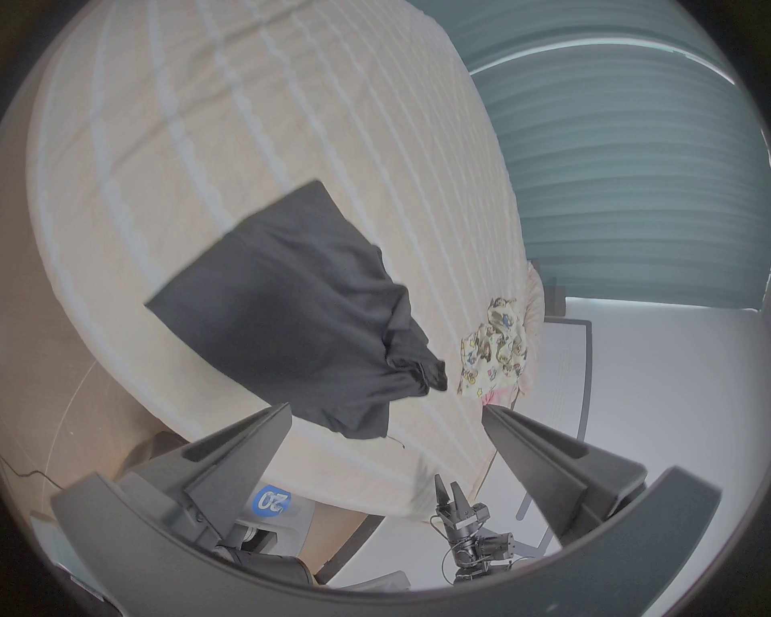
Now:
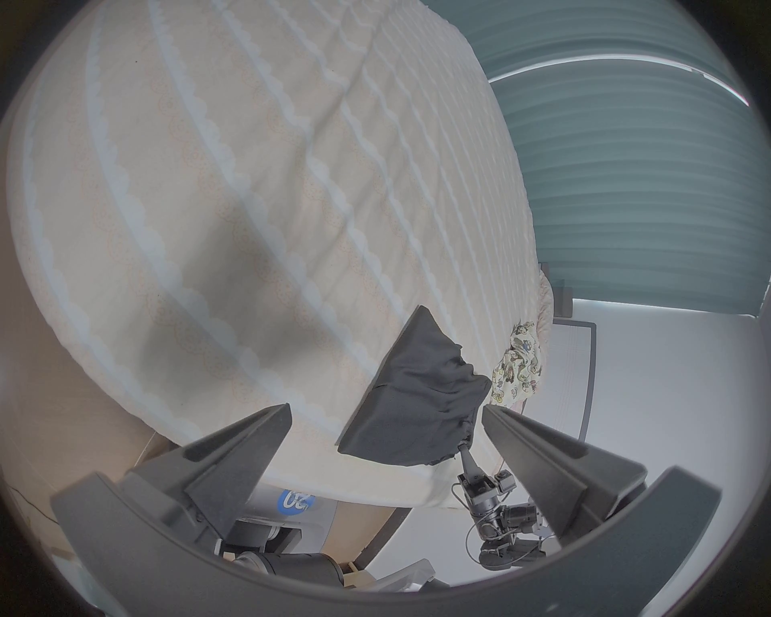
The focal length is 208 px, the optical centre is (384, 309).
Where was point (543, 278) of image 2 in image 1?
[533, 270]
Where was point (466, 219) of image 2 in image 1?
[404, 140]
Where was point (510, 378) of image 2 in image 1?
[486, 356]
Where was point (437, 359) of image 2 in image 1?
[327, 242]
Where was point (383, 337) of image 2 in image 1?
[247, 194]
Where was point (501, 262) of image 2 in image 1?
[467, 214]
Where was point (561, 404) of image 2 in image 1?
[555, 406]
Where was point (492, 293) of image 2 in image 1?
[452, 237]
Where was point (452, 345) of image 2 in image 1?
[359, 238]
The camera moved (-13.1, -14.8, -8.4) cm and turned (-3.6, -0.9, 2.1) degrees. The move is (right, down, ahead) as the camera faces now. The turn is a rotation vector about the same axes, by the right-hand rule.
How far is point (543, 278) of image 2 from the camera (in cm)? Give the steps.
In image 1: (533, 270)
Lens distortion: too large to triangulate
Estimated depth ≈ 123.8 cm
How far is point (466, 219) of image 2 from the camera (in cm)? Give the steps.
In image 1: (404, 140)
Lens distortion: too large to triangulate
Estimated depth ≈ 37.4 cm
